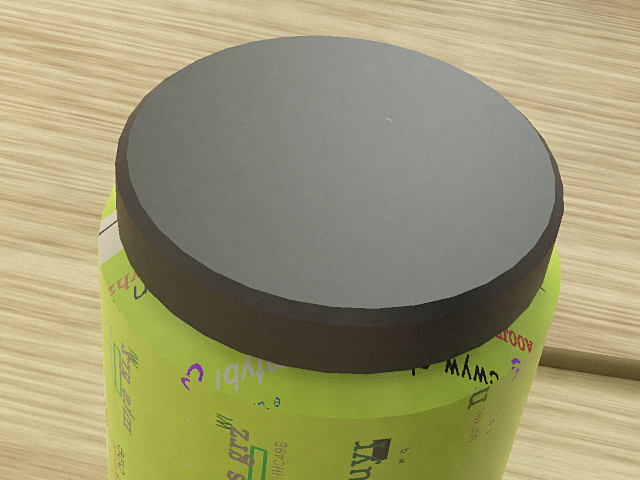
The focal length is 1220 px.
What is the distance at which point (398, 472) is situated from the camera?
0.21 m

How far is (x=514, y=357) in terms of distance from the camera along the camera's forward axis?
0.21 meters

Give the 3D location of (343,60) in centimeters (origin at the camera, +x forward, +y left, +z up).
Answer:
(23.7, -0.5, 3.5)

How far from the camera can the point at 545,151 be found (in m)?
0.22

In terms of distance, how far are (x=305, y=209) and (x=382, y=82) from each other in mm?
41

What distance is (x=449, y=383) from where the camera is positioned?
0.662 feet

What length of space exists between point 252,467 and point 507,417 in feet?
0.16

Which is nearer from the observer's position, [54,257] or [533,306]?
[533,306]

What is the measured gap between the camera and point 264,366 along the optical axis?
19.8cm

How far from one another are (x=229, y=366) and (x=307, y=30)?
0.894ft

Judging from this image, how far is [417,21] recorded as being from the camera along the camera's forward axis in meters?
0.47

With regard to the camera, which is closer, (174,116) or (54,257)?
(174,116)

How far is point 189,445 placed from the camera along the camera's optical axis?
0.21 metres

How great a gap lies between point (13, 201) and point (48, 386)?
75 millimetres

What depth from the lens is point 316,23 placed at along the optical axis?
0.46 metres

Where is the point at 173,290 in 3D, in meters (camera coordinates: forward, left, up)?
(0.197, 0.024, -0.008)

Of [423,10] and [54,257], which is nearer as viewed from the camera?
[54,257]
